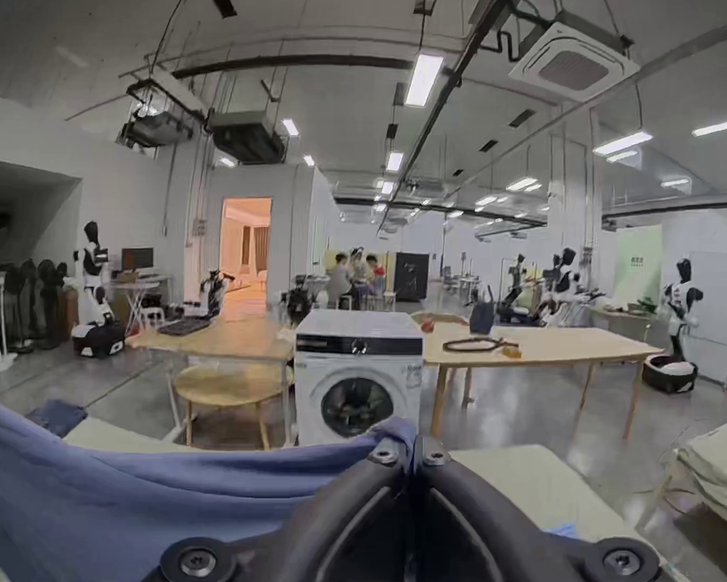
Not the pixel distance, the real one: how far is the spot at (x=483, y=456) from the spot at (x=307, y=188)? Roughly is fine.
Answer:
20 feet.
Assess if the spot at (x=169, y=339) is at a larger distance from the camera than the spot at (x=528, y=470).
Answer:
Yes.
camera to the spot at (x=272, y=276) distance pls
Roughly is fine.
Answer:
21 feet.
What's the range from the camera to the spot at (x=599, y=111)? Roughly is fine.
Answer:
16 feet.
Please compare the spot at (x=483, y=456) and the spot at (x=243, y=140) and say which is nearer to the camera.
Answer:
The spot at (x=483, y=456).
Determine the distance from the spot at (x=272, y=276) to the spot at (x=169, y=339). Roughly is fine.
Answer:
16 feet.
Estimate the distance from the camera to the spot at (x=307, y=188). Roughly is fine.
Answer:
20 feet.
